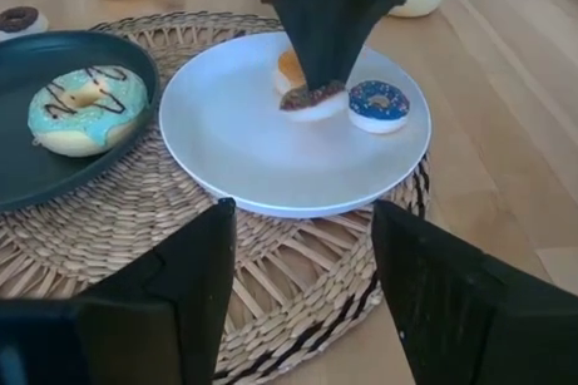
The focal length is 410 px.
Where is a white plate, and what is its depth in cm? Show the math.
Location: (297, 169)
Endpoints: (160, 104), (424, 150)
Apparent span = sqrt((424 - 160)^2 + (150 - 104)^2) = 268 px
Physical span: about 18.8 cm
Distance from the camera = focal length * physical span / apparent span = 410 * 18.8 / 268 = 28.8 cm
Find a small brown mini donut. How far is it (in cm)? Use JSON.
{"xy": [15, 19], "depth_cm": 40.4}
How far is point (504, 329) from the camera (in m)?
0.058
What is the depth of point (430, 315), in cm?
7.7
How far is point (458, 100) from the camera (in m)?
0.352
